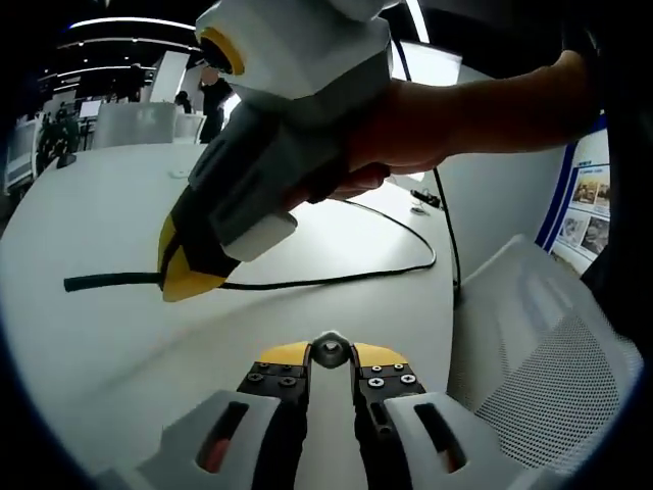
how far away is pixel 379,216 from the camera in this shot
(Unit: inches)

Roughly 23.6 inches.

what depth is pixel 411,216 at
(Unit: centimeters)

Roughly 79.3 centimeters.

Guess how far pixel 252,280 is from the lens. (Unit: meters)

Roughly 0.205 meters.

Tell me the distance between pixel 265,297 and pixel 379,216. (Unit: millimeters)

Roughly 473 millimeters.

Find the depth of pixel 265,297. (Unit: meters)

Roughly 0.192 meters.

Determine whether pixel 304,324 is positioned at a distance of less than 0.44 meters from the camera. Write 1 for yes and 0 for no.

1

